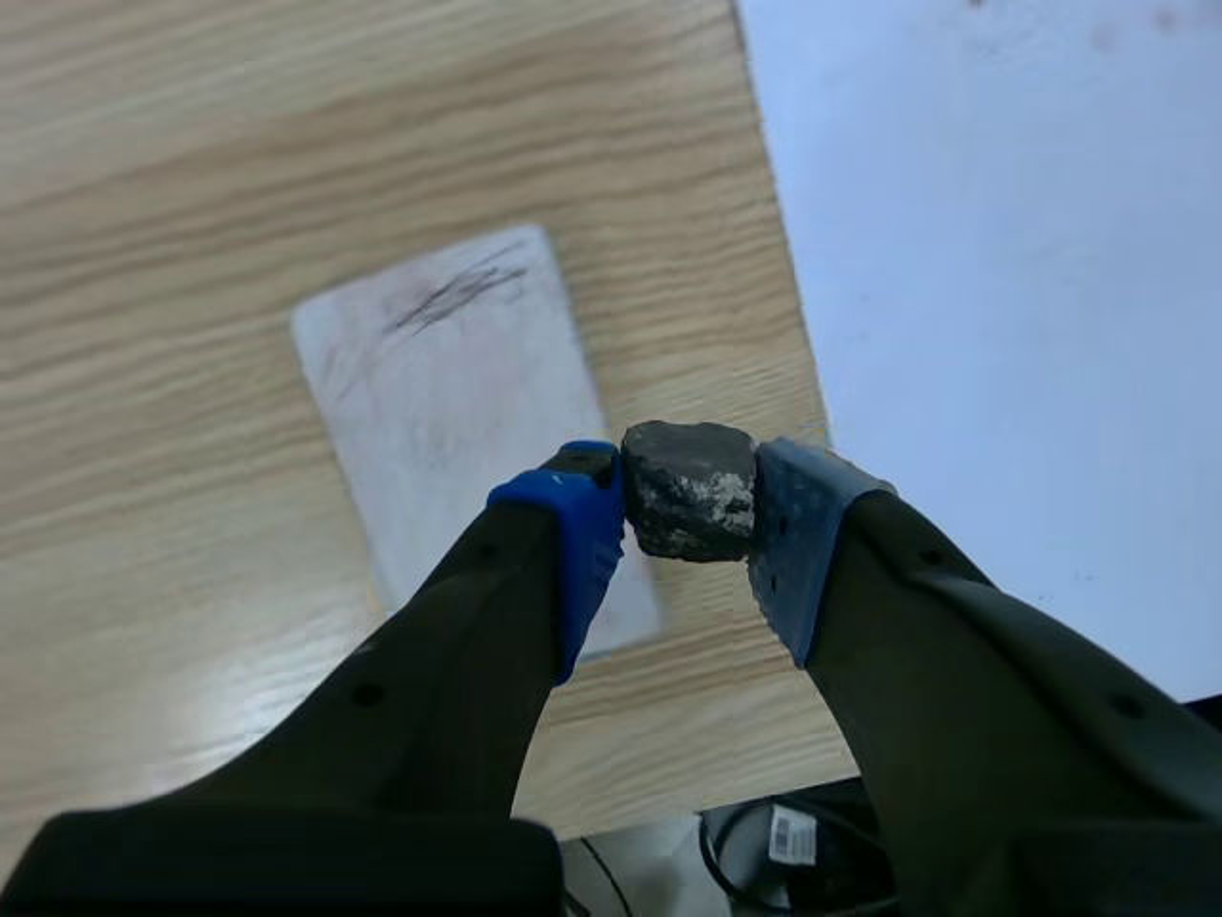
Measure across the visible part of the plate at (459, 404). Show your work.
Actual span ≈ 6.2 cm
Opposite edges: (337, 456), (589, 371)
Span in pixels = sqrt((589 - 337)^2 + (456 - 371)^2) = 266 px
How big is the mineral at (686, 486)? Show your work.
Actual span ≈ 2.5 cm
Opposite edges: (684, 560), (689, 424)
Span in pixels = sqrt((689 - 684)^2 + (560 - 424)^2) = 136 px
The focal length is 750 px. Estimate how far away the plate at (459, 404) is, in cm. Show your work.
Distance = focal length * actual span / span in pixels = 750 * 6.2 / 266 = 17.5 cm
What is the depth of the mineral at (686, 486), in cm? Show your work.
Distance = focal length * actual span / span in pixels = 750 * 2.5 / 136 = 13.8 cm
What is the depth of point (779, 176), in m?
0.17
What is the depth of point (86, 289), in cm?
17.7
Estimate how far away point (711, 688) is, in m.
0.20
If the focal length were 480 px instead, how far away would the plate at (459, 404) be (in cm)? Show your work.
Distance = focal length * actual span / span in pixels = 480 * 6.2 / 266 = 11.2 cm
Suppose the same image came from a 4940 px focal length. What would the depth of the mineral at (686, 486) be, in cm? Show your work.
Distance = focal length * actual span / span in pixels = 4940 * 2.5 / 136 = 90.8 cm
